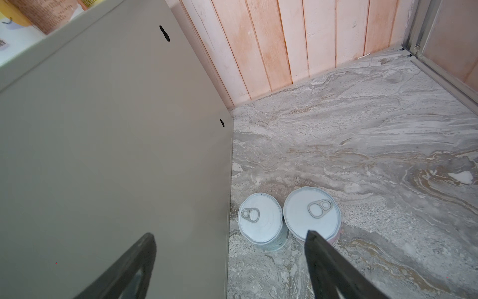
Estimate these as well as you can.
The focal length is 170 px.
Give a pixel on a pale-labelled can, and its distance along the optical axis in mm.
=> (260, 222), 266 mm
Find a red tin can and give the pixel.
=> not found
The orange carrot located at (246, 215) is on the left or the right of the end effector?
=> orange carrot not visible
